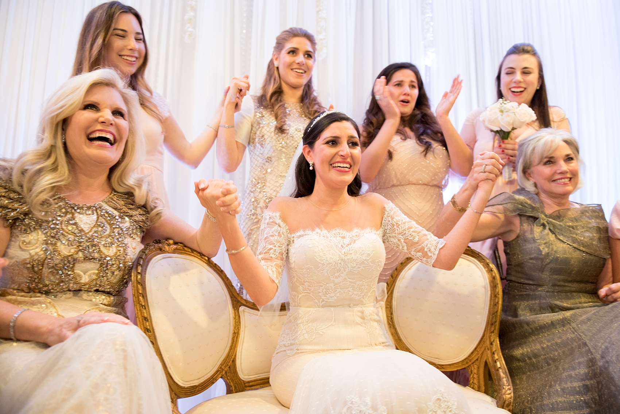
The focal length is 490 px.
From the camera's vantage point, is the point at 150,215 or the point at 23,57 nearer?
the point at 150,215

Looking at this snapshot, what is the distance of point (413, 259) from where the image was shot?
2.34m

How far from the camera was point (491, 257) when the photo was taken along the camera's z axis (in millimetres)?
2654

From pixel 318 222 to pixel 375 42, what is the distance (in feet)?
6.63

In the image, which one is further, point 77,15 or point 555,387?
point 77,15

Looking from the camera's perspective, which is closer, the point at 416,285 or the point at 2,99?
the point at 416,285

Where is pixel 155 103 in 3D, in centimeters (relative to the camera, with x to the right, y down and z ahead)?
(-83, -56, 263)

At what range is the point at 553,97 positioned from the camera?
3.97m

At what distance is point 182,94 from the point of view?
3.23 metres

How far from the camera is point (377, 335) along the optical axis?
1.95m

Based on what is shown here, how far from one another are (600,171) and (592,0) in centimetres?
145

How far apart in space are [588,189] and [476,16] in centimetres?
167

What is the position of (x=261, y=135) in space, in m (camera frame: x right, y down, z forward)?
(-0.26, -0.39, 2.67)

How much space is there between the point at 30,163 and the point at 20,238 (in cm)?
27

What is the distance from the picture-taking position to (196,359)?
1.89 meters

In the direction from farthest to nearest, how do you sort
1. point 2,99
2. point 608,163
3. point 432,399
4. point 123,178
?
1. point 608,163
2. point 2,99
3. point 123,178
4. point 432,399

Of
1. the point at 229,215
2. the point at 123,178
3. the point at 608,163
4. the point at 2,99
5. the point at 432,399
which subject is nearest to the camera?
the point at 432,399

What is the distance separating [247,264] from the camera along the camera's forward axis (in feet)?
5.68

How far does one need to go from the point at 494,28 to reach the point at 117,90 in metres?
3.12

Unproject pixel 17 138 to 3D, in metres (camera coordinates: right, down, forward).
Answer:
(-1.92, -0.45, 3.22)

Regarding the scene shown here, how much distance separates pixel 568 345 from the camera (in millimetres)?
2004

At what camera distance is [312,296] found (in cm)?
194

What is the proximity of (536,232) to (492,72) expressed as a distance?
1979mm
